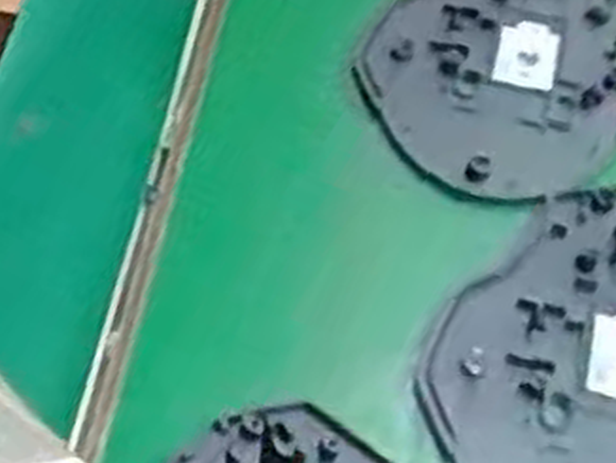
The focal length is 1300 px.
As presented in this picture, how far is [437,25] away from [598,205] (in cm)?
7.9

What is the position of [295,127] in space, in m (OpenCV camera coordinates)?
(-0.004, -0.031, 0.400)

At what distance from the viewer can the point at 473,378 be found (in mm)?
309

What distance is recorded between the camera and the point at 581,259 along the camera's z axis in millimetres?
333

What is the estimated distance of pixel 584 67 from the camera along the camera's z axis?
38.6 centimetres

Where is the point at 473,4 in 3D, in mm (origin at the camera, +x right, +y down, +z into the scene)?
(48, -67, 401)

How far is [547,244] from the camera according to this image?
1.115 ft

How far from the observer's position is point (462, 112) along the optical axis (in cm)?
37.1

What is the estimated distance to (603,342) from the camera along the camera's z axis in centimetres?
31.3

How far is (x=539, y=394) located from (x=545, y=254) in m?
0.044

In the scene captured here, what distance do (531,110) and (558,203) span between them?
34 millimetres

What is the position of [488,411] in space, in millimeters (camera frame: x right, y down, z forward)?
(42, 42, 304)

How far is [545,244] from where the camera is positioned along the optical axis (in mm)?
340

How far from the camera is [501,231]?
34.8 cm

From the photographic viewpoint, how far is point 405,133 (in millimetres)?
362
